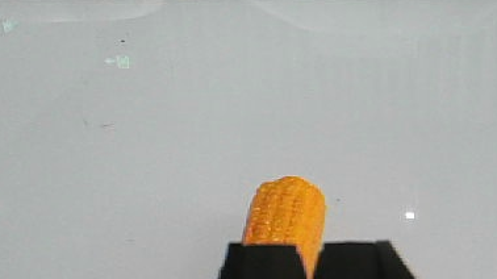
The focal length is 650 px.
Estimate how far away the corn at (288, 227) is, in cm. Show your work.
Actual span ≈ 4.4 cm
Endpoints: (247, 216), (322, 236)
Span in pixels = √((322 − 247)² + (236 − 216)²) = 78 px
Distance from the camera = focal length × actual span ÷ span in pixels = 650 × 4.4 ÷ 78 = 36.7 cm
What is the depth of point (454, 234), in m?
0.410
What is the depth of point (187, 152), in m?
0.520
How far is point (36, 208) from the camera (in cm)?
45.7
